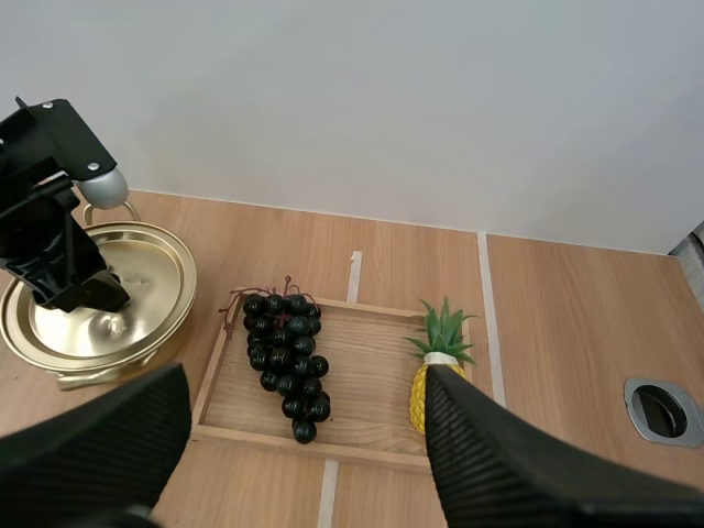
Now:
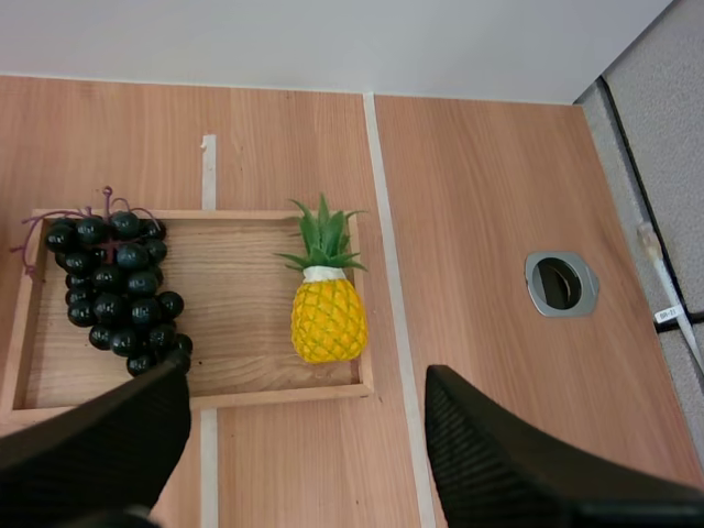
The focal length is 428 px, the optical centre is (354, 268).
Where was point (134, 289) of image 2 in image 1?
[298, 349]
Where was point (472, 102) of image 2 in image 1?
[571, 247]
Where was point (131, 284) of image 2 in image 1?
[296, 345]
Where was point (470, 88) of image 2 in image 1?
[569, 235]
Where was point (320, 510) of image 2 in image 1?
out of view
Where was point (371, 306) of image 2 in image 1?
hidden
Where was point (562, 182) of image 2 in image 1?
[660, 319]
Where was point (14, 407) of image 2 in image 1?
[199, 423]
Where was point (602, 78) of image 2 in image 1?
[694, 234]
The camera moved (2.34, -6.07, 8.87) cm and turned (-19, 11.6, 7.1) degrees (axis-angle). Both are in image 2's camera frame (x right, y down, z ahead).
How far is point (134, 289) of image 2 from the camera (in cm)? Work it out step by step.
Same point in image 1: (298, 349)
Lens distortion: small
With the camera's turn undone = (298, 349) rotated by (19, -11.6, -7.1) degrees = (209, 218)
Disparity in x = 209 − 134 = 75 px
Pixels from centre = 209 − 354 = -145 px
Depth = (focal length × move right − pixels from centre × move ahead) / disparity = (428 × 2.34 − (-145) × 8.87) / 75 = (1001.52 − (-1286.15)) / 75 = 2287.67 / 75 = 30.5 cm
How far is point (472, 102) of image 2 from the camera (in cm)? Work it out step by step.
Same point in image 1: (571, 247)
Lens distortion: small
With the camera's turn undone = (571, 247) rotated by (19, -11.6, -7.1) degrees = (470, 82)
Disparity in y = 82 − 102 = -20 px
Pixels from centre = 82 − 268 = -186 px
Depth = (focal length × move down − pixels from centre × move ahead) / disparity = (428 × (-6.07) − (-186) × 8.87) / (-20) = (-2597.96 − (-1649.82)) / (-20) = -948.14 / (-20) = 47.4 cm
